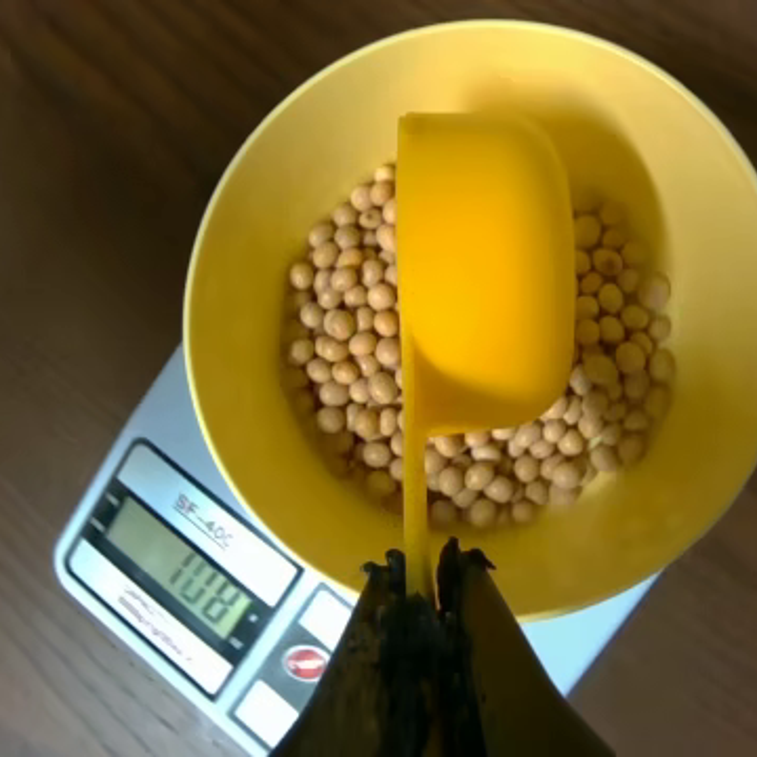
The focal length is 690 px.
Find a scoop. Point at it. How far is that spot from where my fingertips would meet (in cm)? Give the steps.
Where the fingertips would meet: at (406, 625), depth: about 9.5 cm
Scoop: at (486, 217), depth: about 11.5 cm
Forward = object depth - fingertip depth = 11.5 - 9.5 = 2.0 cm
Right of the fingertips: about 1.4 cm
Down from the fingertips: about -6.1 cm
Distance = sqrt(forward^2 + right^2 + down^2) = sqrt(2.0^2 + 1.4^2 + (-6.1)^2) = 6.6 cm
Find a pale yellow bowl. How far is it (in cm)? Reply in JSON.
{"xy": [650, 150], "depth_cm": 13.8}
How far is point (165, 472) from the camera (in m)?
0.21
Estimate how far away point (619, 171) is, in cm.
15.2
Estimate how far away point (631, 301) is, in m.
0.17
